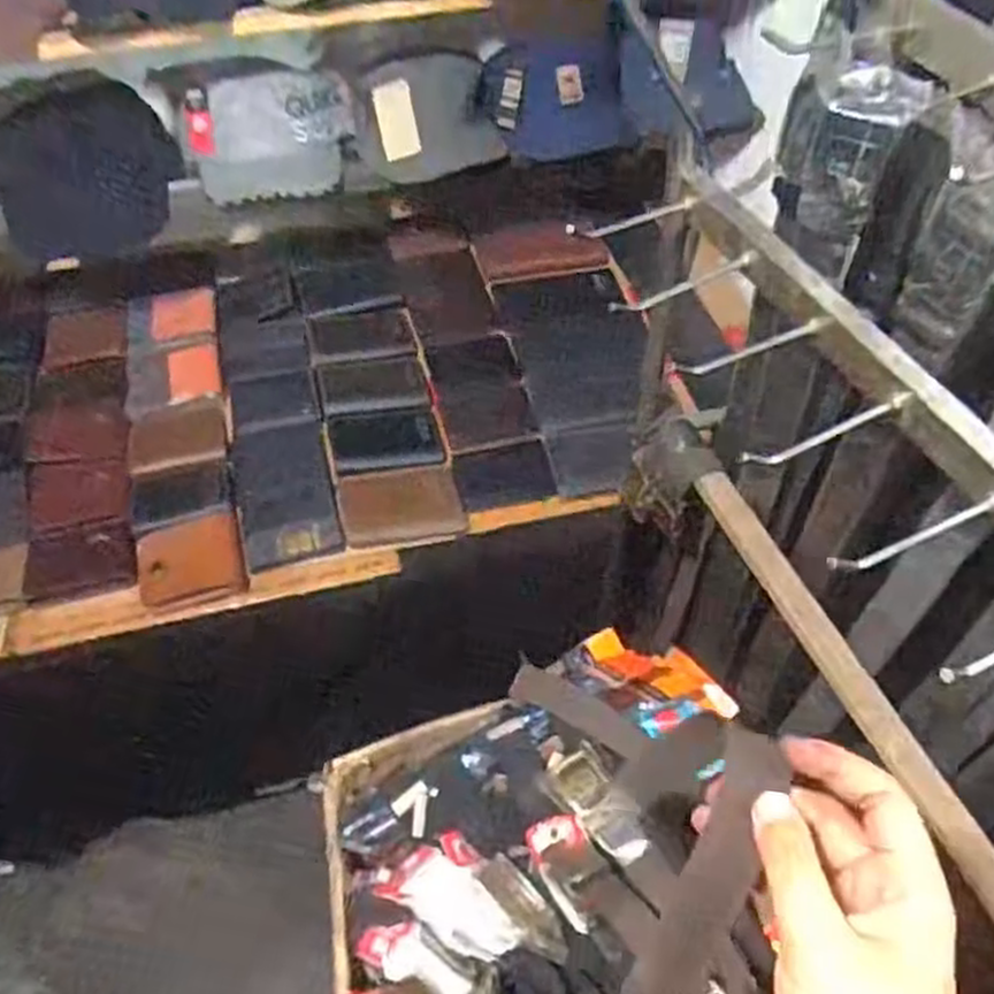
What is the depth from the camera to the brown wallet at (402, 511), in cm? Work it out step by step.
Opposite edges: (339, 516), (460, 501)
Real size across the line of sight ≈ 14.5 cm
Size in the image = √((460 - 339)² + (516 - 501)²) = 122 px
Focal length ≈ 880 px
Distance = focal length × real size / size in the image = 880 × 14.5 / 122 = 104.6 cm
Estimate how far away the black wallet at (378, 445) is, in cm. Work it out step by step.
Opposite edges: (329, 447), (440, 435)
Real size across the line of sight ≈ 14.0 cm
Size in the image = √((440 - 329)² + (447 - 435)²) = 112 px
Distance = focal length × real size / size in the image = 880 × 14.0 / 112 = 110.0 cm
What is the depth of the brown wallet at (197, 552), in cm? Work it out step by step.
Opposite edges: (136, 568), (241, 548)
Real size across the line of sight ≈ 12.3 cm
Size in the image = √((241 - 136)² + (568 - 548)²) = 107 px
Distance = focal length × real size / size in the image = 880 × 12.3 / 107 = 101.2 cm
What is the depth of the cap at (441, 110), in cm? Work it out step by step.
Opposite edges: (359, 149), (507, 149)
Real size across the line of sight ≈ 18.3 cm
Size in the image = 507 - 359 = 148 px
Distance = focal length × real size / size in the image = 880 × 18.3 / 148 = 108.8 cm
